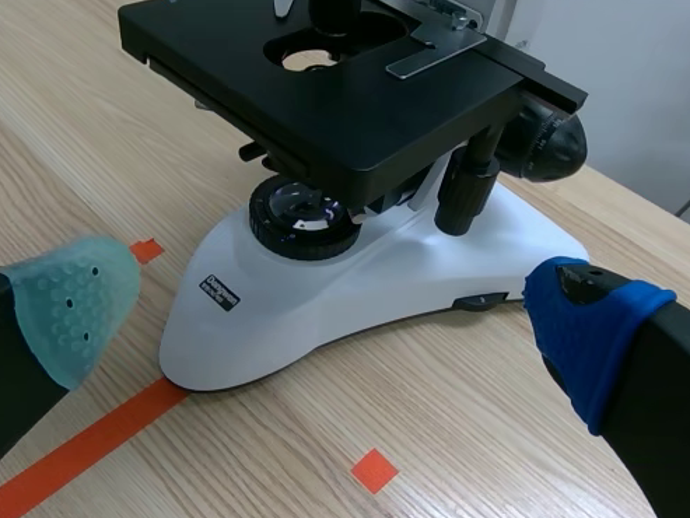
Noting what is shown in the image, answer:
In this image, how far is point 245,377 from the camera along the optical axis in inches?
11.96

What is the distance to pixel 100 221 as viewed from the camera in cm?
39.5

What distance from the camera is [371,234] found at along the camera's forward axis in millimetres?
323

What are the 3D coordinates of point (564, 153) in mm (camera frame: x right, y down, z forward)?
(130, -62, 317)

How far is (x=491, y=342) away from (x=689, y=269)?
0.732 ft

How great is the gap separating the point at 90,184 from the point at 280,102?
281 millimetres

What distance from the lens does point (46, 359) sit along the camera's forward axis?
97mm

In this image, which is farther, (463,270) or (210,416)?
(463,270)

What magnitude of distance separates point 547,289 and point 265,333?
0.200 m

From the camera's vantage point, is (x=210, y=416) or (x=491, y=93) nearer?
(x=491, y=93)

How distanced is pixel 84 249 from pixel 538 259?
1.062 feet

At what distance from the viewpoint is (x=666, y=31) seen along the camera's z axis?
118.4cm

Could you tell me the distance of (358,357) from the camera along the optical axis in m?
0.351

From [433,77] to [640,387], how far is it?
0.173 meters

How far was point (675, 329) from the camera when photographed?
0.080m

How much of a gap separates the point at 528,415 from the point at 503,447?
0.103ft

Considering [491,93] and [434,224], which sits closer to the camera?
[491,93]

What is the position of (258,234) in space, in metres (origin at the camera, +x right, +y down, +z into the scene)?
(-0.047, -0.013, 0.303)

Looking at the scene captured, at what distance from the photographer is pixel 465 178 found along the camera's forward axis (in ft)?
0.939

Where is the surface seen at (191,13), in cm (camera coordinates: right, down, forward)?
(-6.5, -10.3, 23.3)

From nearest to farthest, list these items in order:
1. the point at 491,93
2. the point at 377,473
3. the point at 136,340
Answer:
the point at 491,93 < the point at 377,473 < the point at 136,340

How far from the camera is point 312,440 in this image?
12.08 inches

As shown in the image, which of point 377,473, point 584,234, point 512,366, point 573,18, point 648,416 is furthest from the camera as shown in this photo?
point 573,18
